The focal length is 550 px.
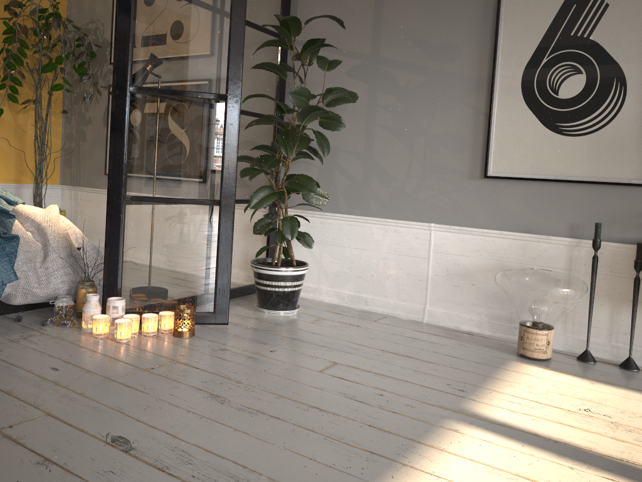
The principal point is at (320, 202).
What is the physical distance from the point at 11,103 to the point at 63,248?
260 cm

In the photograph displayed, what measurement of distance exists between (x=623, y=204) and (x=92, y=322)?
267 cm

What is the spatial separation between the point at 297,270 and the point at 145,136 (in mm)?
1140

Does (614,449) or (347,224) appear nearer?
(614,449)

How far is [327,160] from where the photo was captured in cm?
375

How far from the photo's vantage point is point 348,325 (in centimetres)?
317

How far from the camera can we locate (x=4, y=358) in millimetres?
2294

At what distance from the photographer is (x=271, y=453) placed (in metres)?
1.65

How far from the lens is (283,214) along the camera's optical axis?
3424 millimetres

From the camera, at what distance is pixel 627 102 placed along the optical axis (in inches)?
109

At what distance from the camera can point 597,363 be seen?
9.01 feet

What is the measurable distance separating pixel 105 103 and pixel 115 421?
3855 millimetres

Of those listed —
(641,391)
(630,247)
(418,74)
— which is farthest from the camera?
(418,74)

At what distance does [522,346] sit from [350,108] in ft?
5.89

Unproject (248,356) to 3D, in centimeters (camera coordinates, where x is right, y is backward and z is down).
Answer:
(-33, -252, 69)

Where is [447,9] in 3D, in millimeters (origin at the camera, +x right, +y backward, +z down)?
(752, -3287, -1148)

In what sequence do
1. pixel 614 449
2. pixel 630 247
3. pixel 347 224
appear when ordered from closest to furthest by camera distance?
pixel 614 449
pixel 630 247
pixel 347 224

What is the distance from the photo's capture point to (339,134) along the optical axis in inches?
146

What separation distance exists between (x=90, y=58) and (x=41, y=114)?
63 centimetres

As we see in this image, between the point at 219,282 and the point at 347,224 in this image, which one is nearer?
the point at 219,282

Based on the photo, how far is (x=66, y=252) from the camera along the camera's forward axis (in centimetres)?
306

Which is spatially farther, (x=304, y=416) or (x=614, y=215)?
(x=614, y=215)

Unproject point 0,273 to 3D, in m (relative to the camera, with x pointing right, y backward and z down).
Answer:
(-1.56, -2.70, 0.35)
